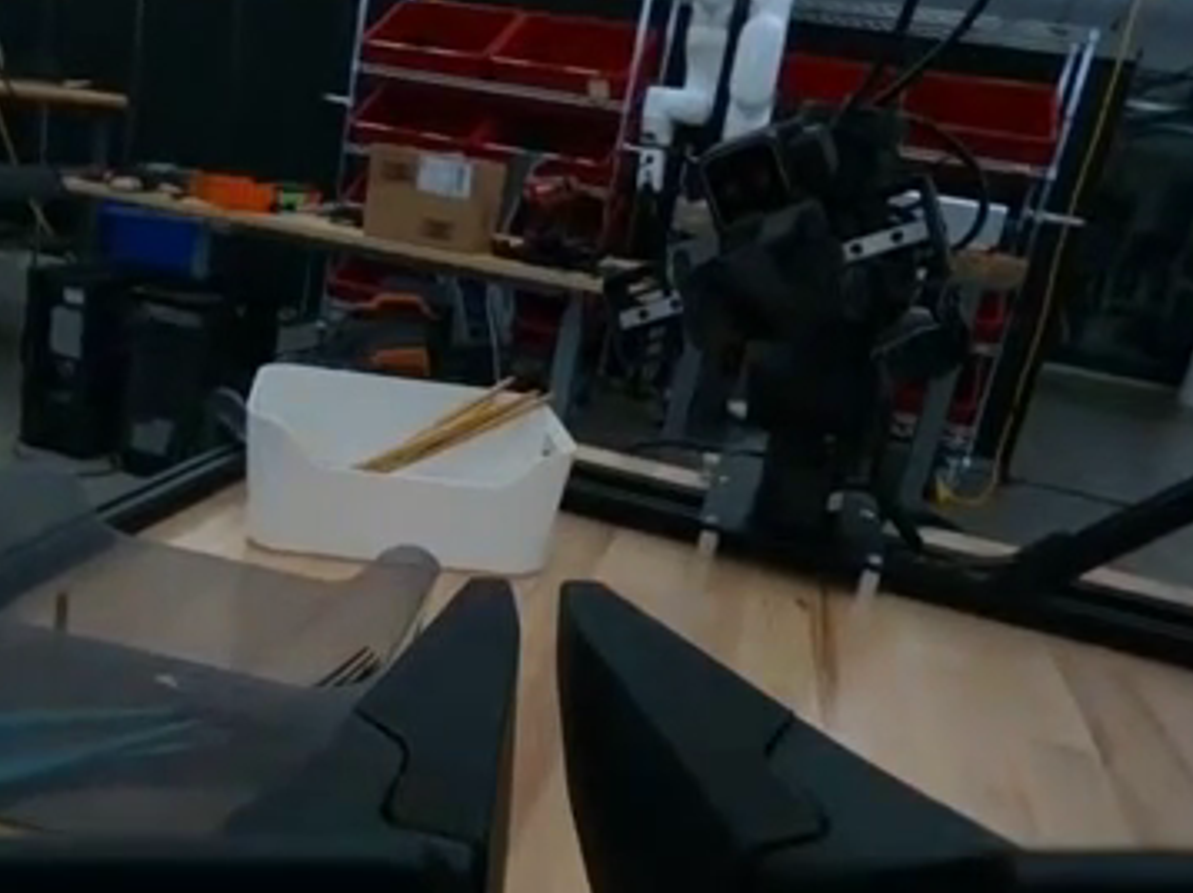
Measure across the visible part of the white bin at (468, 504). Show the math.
Physical size ≈ 18.2 cm
Opposite edges: (249, 453), (560, 491)
Size in pixels = √((560 - 249)² + (491 - 453)²) = 313 px
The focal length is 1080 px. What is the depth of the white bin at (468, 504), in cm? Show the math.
Distance = focal length × physical size / size in pixels = 1080 × 18.2 / 313 = 62.8 cm
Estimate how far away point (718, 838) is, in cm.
6.3
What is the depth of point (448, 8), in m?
4.09
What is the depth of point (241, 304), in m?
3.11
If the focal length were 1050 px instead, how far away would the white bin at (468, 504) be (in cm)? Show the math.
Distance = focal length × physical size / size in pixels = 1050 × 18.2 / 313 = 61.1 cm
